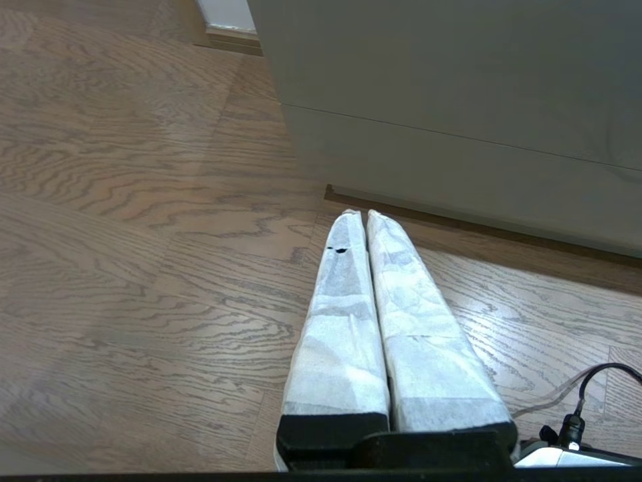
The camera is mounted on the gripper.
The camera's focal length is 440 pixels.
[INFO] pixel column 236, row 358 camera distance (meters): 0.887
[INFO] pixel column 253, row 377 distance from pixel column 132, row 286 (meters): 0.351
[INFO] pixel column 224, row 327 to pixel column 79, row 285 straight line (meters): 0.363
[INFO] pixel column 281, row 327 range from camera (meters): 0.897
